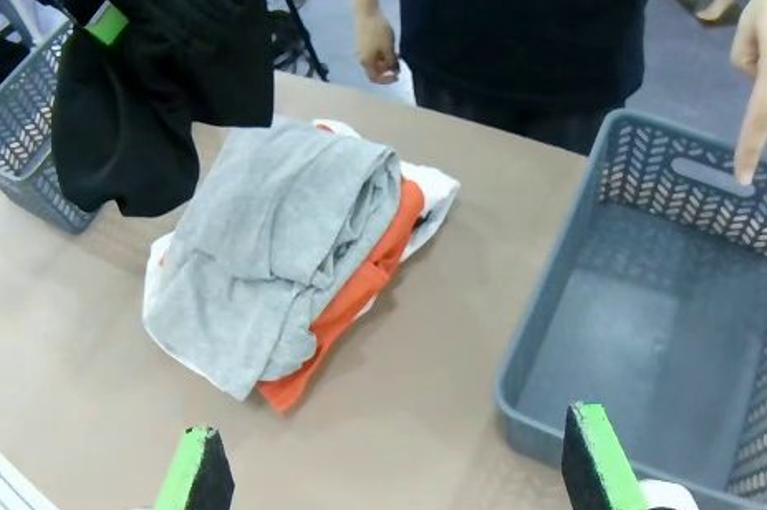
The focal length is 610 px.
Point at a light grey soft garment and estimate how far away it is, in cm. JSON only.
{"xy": [299, 199], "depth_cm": 49.1}
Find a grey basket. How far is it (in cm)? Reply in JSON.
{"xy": [675, 312], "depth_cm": 54.3}
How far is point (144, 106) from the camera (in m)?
0.347
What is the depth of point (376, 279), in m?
0.512
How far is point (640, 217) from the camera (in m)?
0.599
